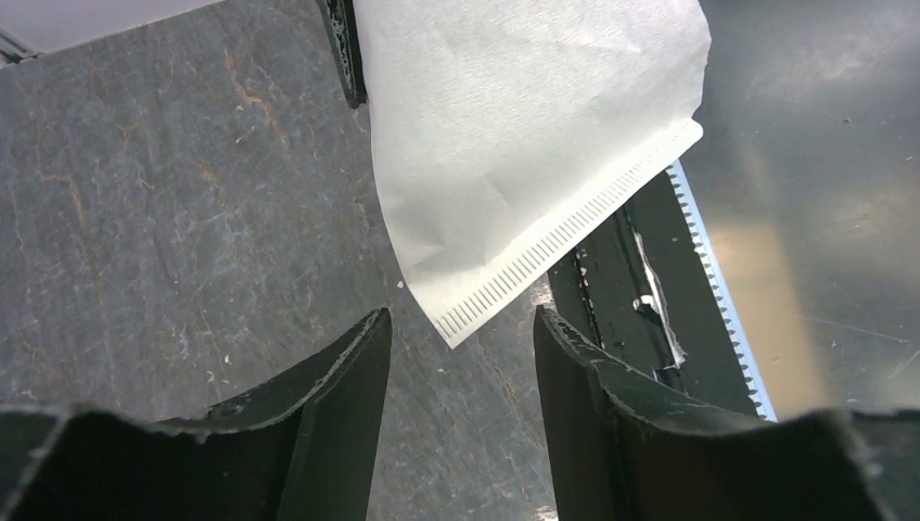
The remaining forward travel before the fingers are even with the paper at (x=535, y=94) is 0.9 in.
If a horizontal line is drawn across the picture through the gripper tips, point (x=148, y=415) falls below it.
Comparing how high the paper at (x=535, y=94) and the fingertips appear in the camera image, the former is higher.
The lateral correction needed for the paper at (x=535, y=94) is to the right.
